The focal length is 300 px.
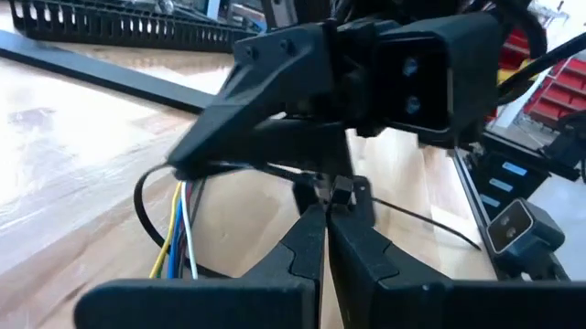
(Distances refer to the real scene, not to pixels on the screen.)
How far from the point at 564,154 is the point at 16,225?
2.695 ft

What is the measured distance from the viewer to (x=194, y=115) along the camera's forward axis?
1.061ft

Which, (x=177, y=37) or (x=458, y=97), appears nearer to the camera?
(x=458, y=97)

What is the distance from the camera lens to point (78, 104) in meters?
0.27

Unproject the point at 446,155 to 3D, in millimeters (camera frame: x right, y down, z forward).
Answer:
(247, -19, 481)

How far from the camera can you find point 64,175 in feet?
0.63

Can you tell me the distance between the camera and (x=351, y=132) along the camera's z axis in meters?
0.43

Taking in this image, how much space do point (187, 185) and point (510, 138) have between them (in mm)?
720

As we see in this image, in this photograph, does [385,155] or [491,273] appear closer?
[491,273]

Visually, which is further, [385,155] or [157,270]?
[385,155]

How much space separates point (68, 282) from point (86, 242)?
2.5 cm

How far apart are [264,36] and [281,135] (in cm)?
5.0

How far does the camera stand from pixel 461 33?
0.393ft

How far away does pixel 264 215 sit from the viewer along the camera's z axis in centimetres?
22.3

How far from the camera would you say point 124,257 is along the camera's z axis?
0.520 ft

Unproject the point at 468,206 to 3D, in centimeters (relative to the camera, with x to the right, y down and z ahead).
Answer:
(20.3, 4.7, 34.6)

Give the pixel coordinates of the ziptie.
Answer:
[335, 191]

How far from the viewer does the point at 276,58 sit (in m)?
0.14
